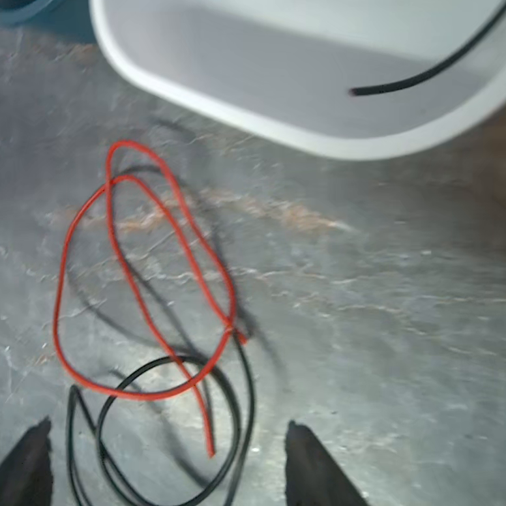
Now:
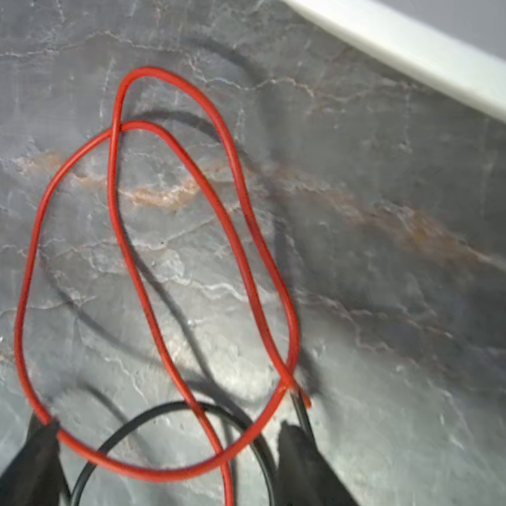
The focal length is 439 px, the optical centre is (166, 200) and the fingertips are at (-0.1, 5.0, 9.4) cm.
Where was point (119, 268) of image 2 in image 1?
[120, 276]
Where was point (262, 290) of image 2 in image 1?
[209, 272]
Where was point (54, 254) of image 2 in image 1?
[77, 275]
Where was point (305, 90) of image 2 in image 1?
[219, 140]
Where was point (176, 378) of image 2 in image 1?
[164, 344]
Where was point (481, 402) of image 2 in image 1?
[346, 316]
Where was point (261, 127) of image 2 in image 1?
[196, 167]
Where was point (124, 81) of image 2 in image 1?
[109, 151]
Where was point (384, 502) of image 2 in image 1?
[302, 400]
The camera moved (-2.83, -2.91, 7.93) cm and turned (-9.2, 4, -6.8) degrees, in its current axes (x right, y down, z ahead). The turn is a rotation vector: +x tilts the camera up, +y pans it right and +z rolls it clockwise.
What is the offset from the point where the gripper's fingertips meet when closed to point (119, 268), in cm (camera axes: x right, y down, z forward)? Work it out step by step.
Match in image 1: (120, 276)
Lens distortion: small
Corrected for the turn = (120, 276) rotated by (9.2, -4, 6.8) degrees = (85, 198)
Parallax in y = 198 - 268 = -70 px
Pixels from centre = 198 - 200 = -2 px
Depth = (focal length * move down - pixels from centre * move ahead) / parallax = (439 * (-2.91) - (-2) * 7.93) / (-70) = (-1277.49 - (-15.86)) / (-70) = -1261.63 / (-70) = 18.0 cm
Right of the camera: about -1.9 cm
Down from the camera: about 2.6 cm
From the fingertips = (right, down, depth) - fingertips = (-1.9, 2.6, 18.0) - (-0.1, 5.0, 9.4) = (-1.8, -2.4, 8.6) cm
Would closing now pinch that exact spot? no
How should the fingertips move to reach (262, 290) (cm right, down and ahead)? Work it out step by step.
Match in image 1: (209, 272)
Lens distortion: small
Corrected for the turn = (209, 272) rotated by (9.2, -4, 6.8) degrees = (173, 204)
Parallax in x = 173 - 262 = -89 px
Pixels from centre = 173 - 166 = 7 px
Depth = (focal length * move right - pixels from centre * move ahead) / parallax = (439 * (-2.83) - 7 * 7.93) / (-89) = (-1242.37 - 55.51) / (-89) = -1297.88 / (-89) = 14.6 cm
Right of the camera: about 3.2 cm
Down from the camera: about 2.8 cm
From the fingertips = (right, down, depth) - fingertips = (3.2, 2.8, 14.6) - (-0.1, 5.0, 9.4) = (3.3, -2.2, 5.2) cm
Would closing now pinch that exact spot? no
